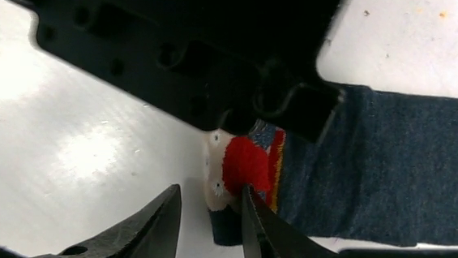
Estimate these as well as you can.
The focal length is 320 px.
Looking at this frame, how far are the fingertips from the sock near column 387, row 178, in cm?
Approximately 9.3 cm
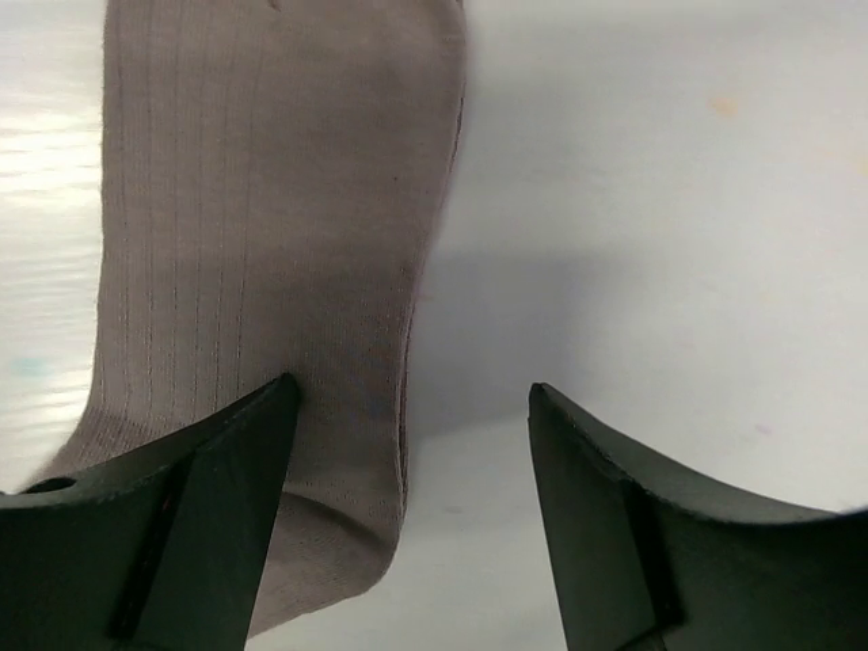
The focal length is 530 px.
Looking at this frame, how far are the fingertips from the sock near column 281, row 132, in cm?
Approximately 7.6 cm
